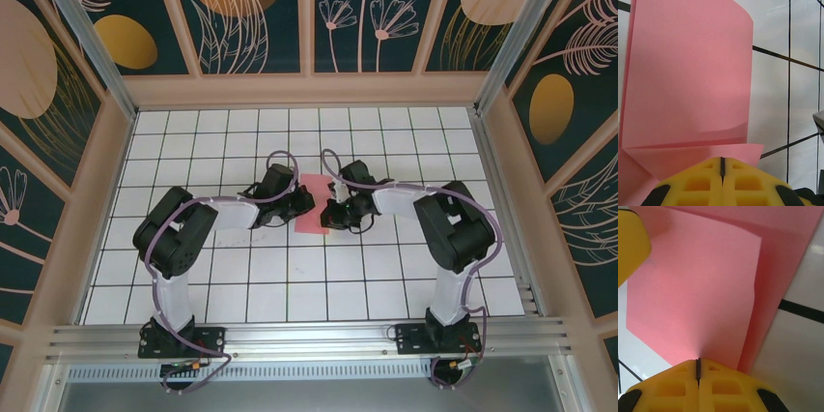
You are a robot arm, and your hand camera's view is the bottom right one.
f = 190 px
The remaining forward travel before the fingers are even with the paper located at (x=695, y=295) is 0.6 inches.
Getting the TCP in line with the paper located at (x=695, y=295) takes 0.1 inches left and 1.3 inches up.
